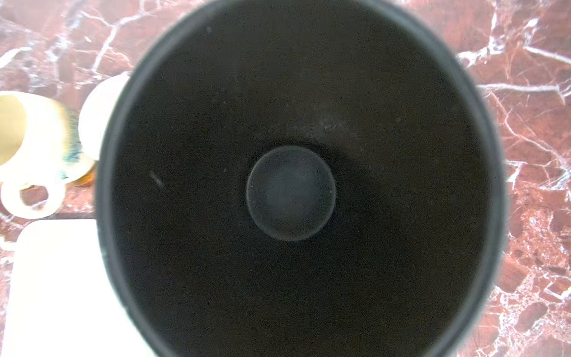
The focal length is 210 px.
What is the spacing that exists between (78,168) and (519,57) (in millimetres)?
571

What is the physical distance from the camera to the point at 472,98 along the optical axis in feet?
0.156

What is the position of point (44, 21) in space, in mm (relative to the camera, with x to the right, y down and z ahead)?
(-421, -257, 371)

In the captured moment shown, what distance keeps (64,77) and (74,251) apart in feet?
0.873

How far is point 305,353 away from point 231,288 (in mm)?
32

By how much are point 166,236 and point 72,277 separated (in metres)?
0.369

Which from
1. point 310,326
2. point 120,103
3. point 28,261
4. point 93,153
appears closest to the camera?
point 120,103

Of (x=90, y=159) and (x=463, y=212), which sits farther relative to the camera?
(x=90, y=159)

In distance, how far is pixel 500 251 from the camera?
0.046 meters

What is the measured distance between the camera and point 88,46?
353 mm

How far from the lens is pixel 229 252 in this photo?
0.306 ft

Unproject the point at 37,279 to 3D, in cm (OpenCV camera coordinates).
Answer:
(-35.9, 13.6, 29.9)

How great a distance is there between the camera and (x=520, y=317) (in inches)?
9.30

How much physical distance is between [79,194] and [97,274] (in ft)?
0.381

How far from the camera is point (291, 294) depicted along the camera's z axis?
8.8 cm

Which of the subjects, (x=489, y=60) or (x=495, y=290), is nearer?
(x=495, y=290)

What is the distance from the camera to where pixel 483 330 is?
238 millimetres

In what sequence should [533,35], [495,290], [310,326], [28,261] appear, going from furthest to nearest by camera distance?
[28,261] > [533,35] > [495,290] > [310,326]

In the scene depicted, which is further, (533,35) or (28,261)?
(28,261)

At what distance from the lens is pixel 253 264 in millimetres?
100

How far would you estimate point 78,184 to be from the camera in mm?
311

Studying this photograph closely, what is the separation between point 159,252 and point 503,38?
1.391 ft

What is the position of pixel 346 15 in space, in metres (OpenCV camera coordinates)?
(0.014, -0.036, 0.051)
